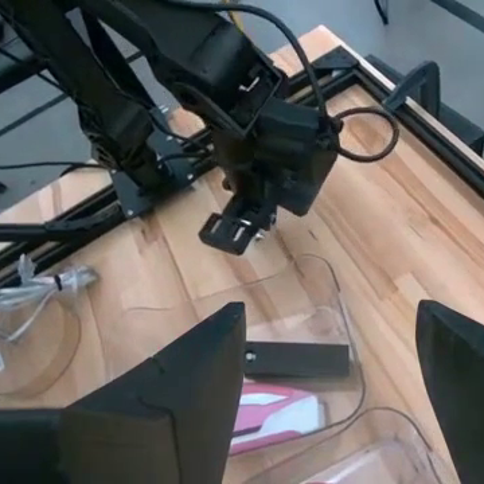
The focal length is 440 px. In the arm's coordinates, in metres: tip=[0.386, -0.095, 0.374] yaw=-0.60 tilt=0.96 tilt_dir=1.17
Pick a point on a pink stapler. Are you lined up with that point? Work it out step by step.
Pink stapler: pixel (280, 412)
Going straight down, the gripper lands at: (413, 472)
Gap right in the image ≈ -0.124 m
Gap up in the image ≈ 0.056 m
Image right, in the arm's axes = (cos(yaw), sin(yaw)) = (cos(-0.60), sin(-0.60)) = (0.825, -0.565)
Image up, in the arm's axes = (-sin(yaw), cos(yaw)) = (0.565, 0.825)
Move = gap right · image right + gap up · image up = -0.124 · (0.825, -0.565) + 0.056 · (0.565, 0.825) = (-0.071, 0.116) m
Goal = tip + move = (0.386, -0.095) + (-0.071, 0.116) = (0.315, 0.021) m
Distance to move = √((-0.071)² + 0.116²) = 0.136 m
Lined up (within 0.02 m)? 0.136 ≥ 0.02, so no
